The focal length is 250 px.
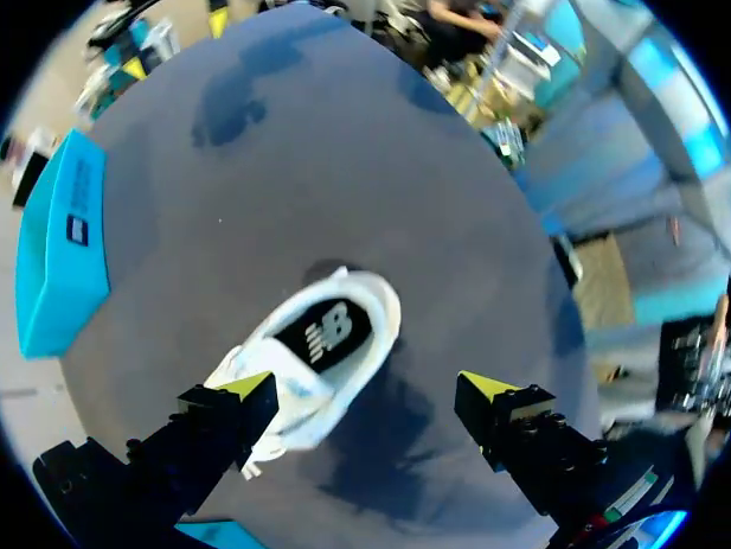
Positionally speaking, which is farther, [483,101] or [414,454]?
[483,101]

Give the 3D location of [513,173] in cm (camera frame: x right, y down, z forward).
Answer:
(46.6, -32.2, 64.6)

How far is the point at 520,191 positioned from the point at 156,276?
1.795 feet

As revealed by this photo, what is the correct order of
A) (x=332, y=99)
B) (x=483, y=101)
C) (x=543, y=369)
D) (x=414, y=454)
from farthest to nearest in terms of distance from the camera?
(x=483, y=101) > (x=332, y=99) > (x=543, y=369) > (x=414, y=454)

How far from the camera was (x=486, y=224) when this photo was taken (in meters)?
0.305

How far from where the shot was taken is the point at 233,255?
27.1cm

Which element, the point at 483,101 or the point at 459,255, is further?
the point at 483,101

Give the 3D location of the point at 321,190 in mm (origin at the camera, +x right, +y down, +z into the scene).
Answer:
(-54, -103, 293)

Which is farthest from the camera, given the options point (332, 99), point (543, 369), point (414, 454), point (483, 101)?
point (483, 101)

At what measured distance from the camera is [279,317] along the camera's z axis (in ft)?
0.606

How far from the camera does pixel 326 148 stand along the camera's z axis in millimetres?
304

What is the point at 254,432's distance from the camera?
72mm

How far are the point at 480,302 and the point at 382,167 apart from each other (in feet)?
0.697

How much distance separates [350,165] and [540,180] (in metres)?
0.544

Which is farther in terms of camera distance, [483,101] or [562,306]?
[483,101]

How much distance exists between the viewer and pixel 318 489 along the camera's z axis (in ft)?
0.752

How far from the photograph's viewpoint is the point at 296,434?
6.31 inches

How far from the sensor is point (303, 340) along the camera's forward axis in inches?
7.52

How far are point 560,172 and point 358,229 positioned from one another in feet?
1.795

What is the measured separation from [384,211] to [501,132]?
3.096 feet

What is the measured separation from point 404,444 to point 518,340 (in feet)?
0.655

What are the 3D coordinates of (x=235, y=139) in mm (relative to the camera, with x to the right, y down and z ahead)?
(-194, -202, 297)

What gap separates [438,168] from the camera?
0.313 meters
